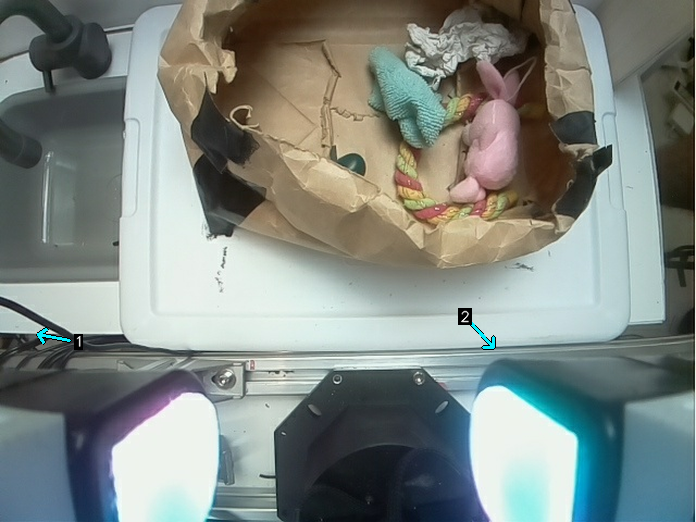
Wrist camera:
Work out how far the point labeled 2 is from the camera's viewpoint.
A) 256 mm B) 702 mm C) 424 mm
A
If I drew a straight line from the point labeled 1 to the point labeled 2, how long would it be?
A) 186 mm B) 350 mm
B
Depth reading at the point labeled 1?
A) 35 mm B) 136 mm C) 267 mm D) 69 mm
C
